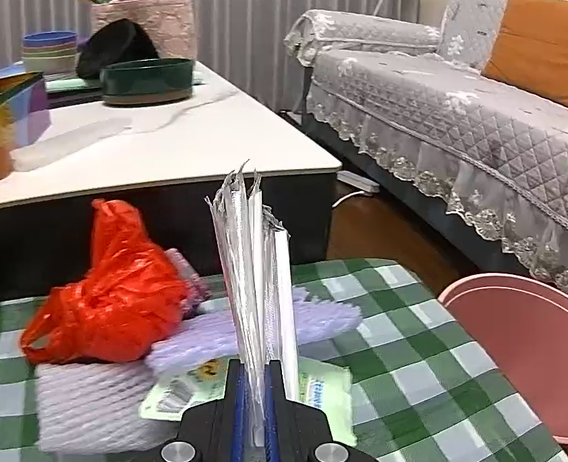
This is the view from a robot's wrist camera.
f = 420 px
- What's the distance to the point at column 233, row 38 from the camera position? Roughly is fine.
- 199 cm from the camera.
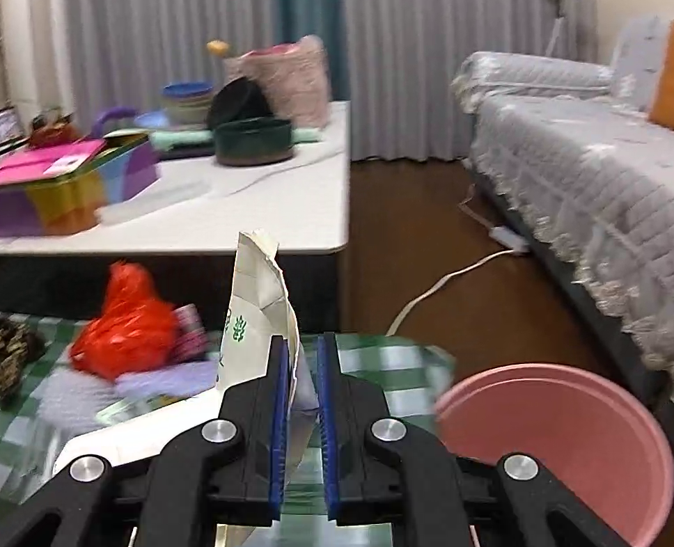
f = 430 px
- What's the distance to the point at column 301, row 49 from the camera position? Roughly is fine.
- 84 cm from the camera.
